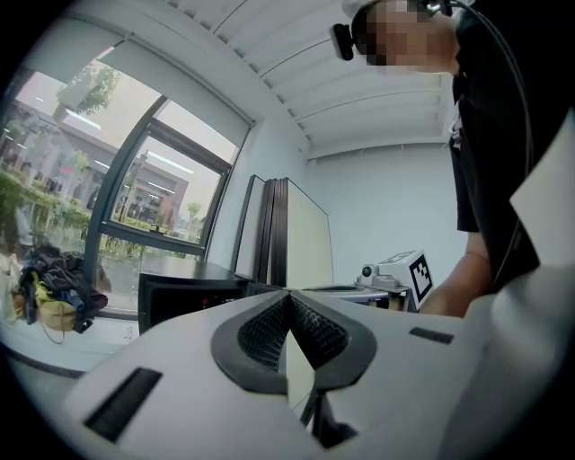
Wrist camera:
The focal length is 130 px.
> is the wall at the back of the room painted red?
no, it's white
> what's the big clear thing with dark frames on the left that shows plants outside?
it's a window with dark frames.
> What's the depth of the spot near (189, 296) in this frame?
439 mm
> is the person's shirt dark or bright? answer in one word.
dark
